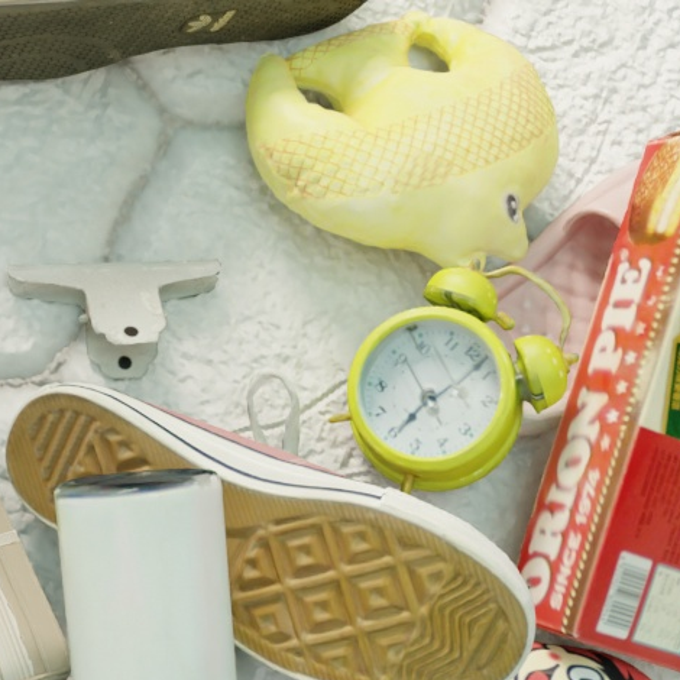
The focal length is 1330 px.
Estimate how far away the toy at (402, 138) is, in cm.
65.7
